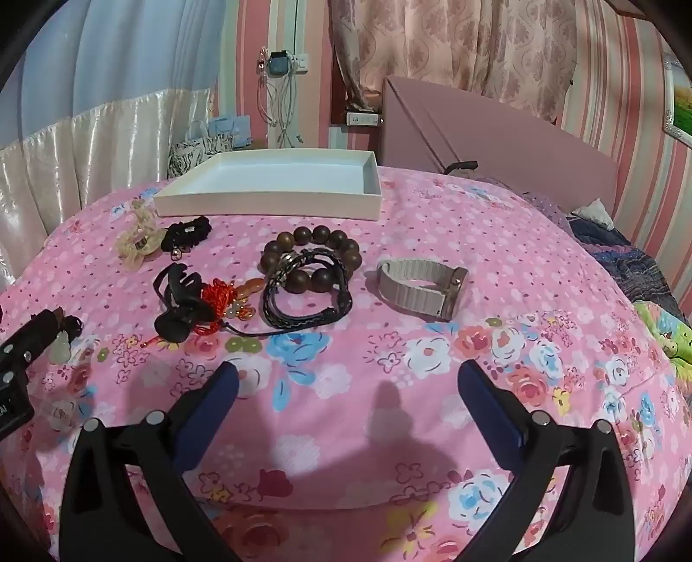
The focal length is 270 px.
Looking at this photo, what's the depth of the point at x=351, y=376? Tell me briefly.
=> The distance between the lens and the point at x=351, y=376 is 0.156 m.
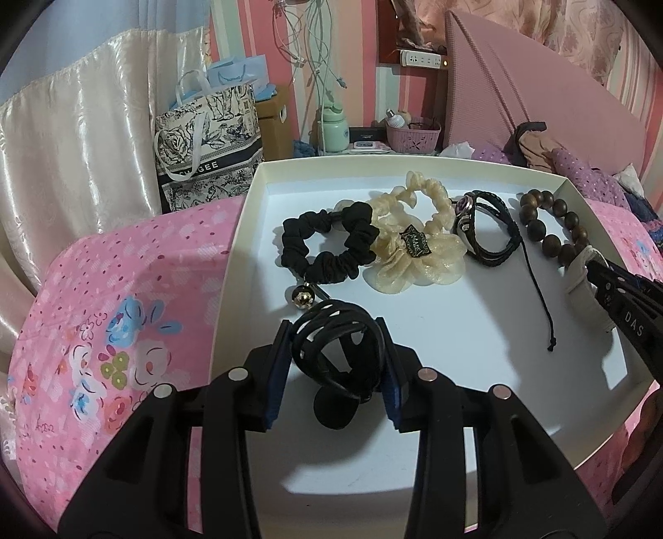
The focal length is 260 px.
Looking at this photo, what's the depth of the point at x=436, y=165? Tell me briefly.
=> The distance between the lens and the point at x=436, y=165 is 0.188 m.
